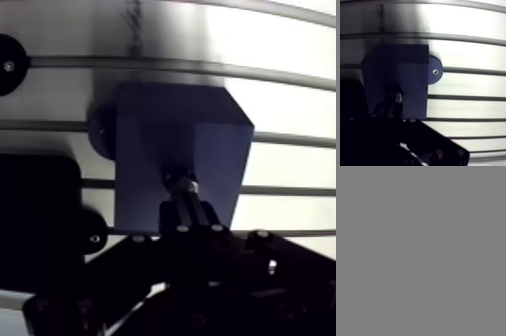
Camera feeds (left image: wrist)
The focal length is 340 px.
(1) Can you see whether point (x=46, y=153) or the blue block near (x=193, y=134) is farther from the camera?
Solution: point (x=46, y=153)
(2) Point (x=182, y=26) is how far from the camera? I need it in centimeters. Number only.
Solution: 21.6
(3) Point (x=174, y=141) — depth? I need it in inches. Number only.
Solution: 7.2
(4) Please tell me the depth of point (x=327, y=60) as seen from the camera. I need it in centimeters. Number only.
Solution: 23.4
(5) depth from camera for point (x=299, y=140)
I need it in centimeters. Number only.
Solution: 27.3
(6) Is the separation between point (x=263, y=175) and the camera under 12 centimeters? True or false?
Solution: False.
